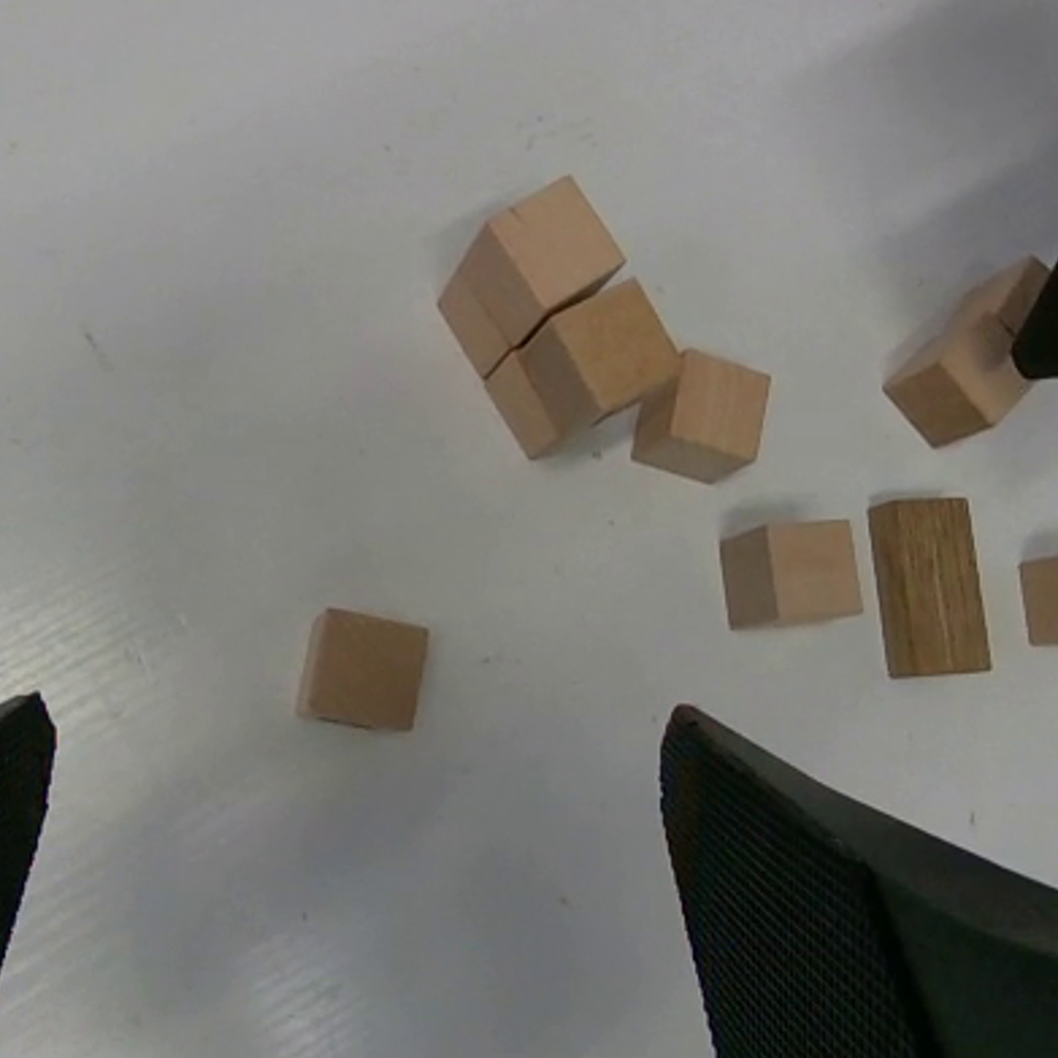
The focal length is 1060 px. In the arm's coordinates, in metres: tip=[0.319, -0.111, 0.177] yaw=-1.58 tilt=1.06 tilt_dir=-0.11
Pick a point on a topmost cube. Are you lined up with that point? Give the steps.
Topmost cube: pixel (542, 255)
Going straight down, the gripper lands at: (267, 750)
Gap right in the image ≈ 0.065 m
Gap up in the image ≈ 0.133 m
Image right, in the arm's axes = (cos(yaw), sin(yaw)) = (cos(-1.58), sin(-1.58)) = (-0.009, -1.000)
Image up, in the arm's axes = (-sin(yaw), cos(yaw)) = (1.000, -0.009)
Move = gap right × image right + gap up × image up = 0.065 × (-0.009, -1.000) + 0.133 × (1.000, -0.009) = (0.132, -0.066) m
Goal = tip + move = (0.319, -0.111) + (0.132, -0.066) = (0.451, -0.177) m
Length of the move = √(0.132² + (-0.066)²) = 0.148 m
Lined up (within 0.02 m)? 0.148 ≥ 0.02, so no
